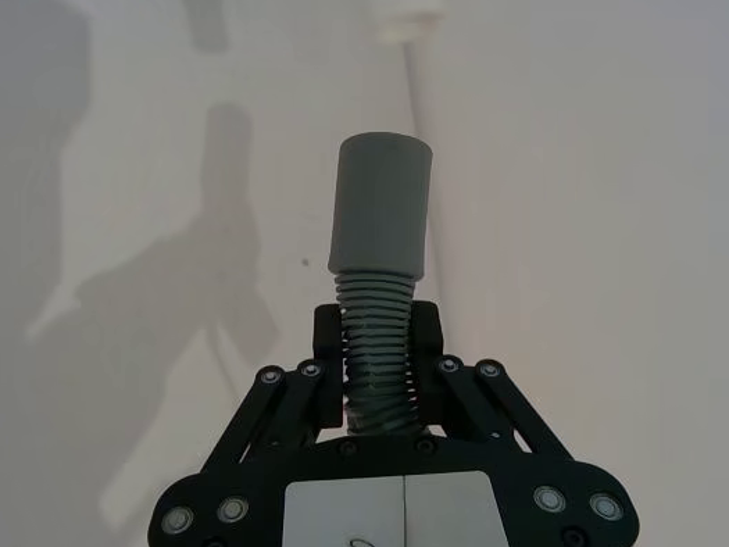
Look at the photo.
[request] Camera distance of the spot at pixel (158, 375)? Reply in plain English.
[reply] The camera sees the spot at pixel (158, 375) at a depth of 243 mm.
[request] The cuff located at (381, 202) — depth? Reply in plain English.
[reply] From the viewpoint of this photo, the cuff located at (381, 202) is 165 mm away.
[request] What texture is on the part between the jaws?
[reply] It has closely spaced ridges running around it, like a corrugated hose.
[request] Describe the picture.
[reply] A black gripper holds a grey hose-like piece with a smooth cylindrical end in front of a pale, plain surface with shadows on it.
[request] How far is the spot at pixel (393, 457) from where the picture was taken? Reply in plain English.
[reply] From the lens, the spot at pixel (393, 457) is about 119 mm away.
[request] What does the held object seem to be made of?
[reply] It looks like it is made of plastic or rubber.
